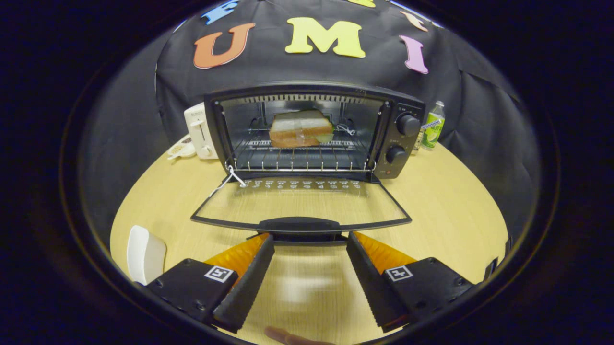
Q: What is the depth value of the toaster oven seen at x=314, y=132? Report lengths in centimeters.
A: 23.5 cm.
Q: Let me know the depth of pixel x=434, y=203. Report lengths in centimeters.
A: 22.2 cm.
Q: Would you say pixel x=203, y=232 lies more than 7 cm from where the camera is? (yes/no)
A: Yes.
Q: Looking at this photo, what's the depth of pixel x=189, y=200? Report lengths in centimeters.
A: 22.1 cm.
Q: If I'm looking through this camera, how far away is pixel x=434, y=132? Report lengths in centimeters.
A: 35.0 cm.
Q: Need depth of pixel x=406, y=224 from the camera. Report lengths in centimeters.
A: 19.5 cm.
